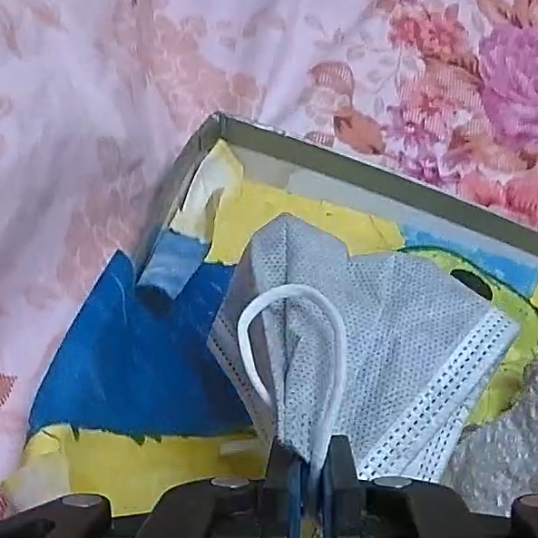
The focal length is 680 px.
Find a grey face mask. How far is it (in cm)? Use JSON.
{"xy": [381, 351], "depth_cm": 16.6}
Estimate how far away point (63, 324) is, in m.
0.212
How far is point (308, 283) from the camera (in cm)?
16.7
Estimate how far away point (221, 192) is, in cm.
31.9
